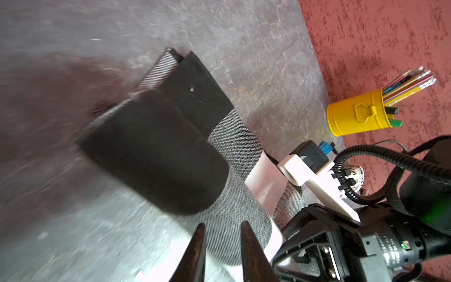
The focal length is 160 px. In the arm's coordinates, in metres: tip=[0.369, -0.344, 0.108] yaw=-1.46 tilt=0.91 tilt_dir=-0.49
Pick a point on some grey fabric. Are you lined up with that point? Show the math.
Grey fabric: at (237, 144)
Going straight down, the gripper lands at: (172, 208)
Error right in the picture ≈ 0.085 m
Error up in the picture ≈ 0.074 m
Picture right, in the arm's axes = (cos(yaw), sin(yaw)) = (cos(-1.46), sin(-1.46)) = (0.111, -0.994)
Picture up, in the arm's axes = (-sin(yaw), cos(yaw)) = (0.994, 0.111)
Move = error right · picture right + error up · picture up = 0.085 · (0.111, -0.994) + 0.074 · (0.994, 0.111) = (0.083, -0.076) m
Target = tip + move = (0.369, -0.344) + (0.083, -0.076) = (0.452, -0.420) m
Length of the move = √(0.083² + (-0.076)²) = 0.113 m
Lined up (within 0.02 m)? 0.113 ≥ 0.02, so no
